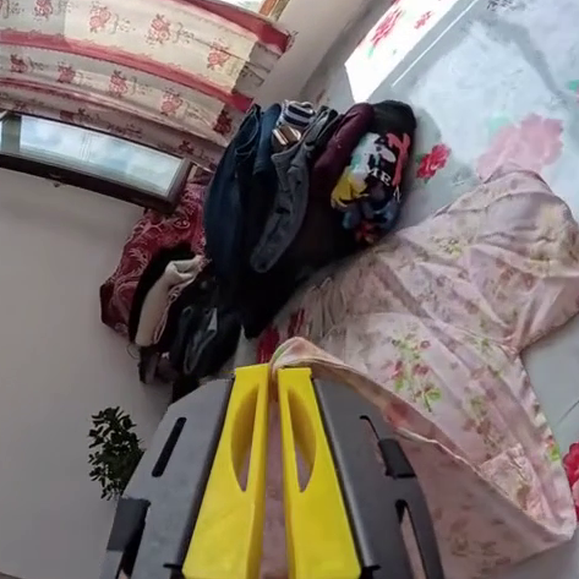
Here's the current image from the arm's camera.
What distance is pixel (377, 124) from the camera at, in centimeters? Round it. 78 centimeters
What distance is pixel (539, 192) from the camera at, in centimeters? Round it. 46 centimeters
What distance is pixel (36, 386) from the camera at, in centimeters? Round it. 176 centimeters
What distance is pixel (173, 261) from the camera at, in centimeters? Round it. 141 centimeters
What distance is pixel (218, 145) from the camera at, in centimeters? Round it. 218 centimeters
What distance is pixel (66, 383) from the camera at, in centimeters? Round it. 186 centimeters
